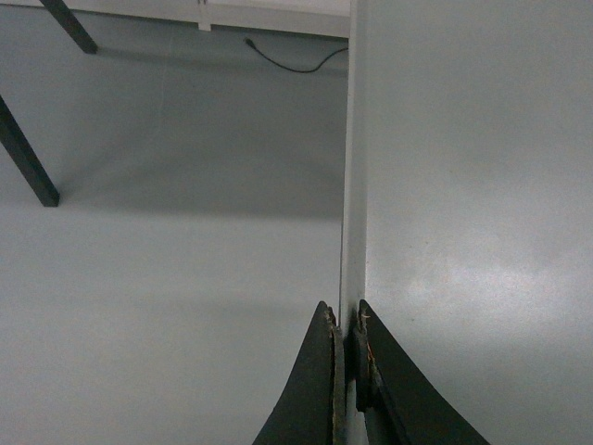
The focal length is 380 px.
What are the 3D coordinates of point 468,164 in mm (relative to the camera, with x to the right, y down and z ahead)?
(53, -21, 122)

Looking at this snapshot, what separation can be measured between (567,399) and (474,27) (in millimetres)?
132

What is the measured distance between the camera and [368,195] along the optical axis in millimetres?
122

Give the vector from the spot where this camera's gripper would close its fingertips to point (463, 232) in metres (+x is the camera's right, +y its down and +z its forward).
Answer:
(0.040, -0.022, 0.015)

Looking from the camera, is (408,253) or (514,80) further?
(514,80)

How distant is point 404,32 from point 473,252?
88mm

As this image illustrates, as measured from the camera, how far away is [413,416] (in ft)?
0.207

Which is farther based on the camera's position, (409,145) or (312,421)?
(409,145)

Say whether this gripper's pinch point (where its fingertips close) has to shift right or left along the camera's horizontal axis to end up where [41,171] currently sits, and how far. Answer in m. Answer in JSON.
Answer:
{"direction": "left", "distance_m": 0.653}

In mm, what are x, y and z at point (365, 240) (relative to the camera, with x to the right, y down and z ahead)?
(18, 3, 115)

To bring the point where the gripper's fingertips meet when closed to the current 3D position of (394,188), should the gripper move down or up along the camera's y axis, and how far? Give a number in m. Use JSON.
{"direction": "up", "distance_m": 0.036}

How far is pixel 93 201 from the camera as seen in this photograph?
995mm

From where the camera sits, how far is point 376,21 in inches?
5.63

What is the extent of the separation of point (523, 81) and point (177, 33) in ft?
4.500

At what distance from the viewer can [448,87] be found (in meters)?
0.134

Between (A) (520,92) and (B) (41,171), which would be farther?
(B) (41,171)

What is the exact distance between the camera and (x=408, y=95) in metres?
0.133

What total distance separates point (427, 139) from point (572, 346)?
77 millimetres

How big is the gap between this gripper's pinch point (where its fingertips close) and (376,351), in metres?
0.024

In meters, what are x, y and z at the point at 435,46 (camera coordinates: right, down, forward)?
(0.048, -0.069, 0.140)

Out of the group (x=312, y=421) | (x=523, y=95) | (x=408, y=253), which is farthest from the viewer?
(x=523, y=95)

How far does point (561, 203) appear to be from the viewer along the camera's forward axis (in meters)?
0.124

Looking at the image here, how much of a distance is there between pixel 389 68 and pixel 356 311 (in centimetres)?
9.5

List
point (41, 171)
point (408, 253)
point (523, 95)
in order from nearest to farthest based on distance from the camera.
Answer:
point (408, 253) < point (523, 95) < point (41, 171)

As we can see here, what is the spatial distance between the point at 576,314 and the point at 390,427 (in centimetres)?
8.2

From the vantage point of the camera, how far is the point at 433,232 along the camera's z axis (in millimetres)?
114

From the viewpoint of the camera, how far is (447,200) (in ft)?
0.386
